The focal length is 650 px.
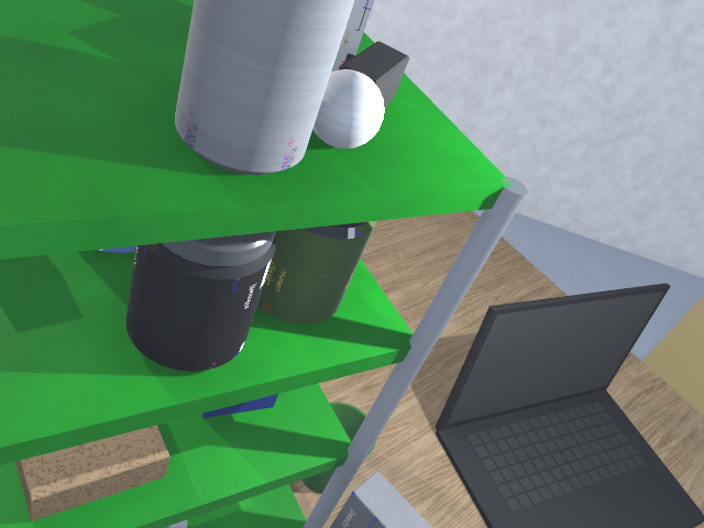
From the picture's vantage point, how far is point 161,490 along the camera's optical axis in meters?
0.517

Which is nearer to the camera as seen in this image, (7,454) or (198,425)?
(7,454)

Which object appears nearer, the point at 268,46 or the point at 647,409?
the point at 268,46

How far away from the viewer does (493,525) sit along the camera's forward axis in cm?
78.3

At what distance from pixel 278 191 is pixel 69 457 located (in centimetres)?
29.3

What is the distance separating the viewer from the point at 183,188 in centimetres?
30.2

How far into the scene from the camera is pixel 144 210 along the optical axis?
282mm

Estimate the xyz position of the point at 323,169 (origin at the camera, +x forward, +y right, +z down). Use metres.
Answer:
(0.351, -0.015, -0.051)

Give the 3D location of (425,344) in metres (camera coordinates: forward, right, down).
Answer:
(0.492, 0.055, 0.061)

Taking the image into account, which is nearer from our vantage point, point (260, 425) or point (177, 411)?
point (177, 411)

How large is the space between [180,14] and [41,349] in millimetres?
233

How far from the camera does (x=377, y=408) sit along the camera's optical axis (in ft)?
1.800

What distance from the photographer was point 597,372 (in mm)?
980

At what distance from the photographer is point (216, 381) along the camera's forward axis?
16.52 inches

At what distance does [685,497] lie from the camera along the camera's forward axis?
916 mm

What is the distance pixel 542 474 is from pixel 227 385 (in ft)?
1.933

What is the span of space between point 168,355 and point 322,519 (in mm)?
345
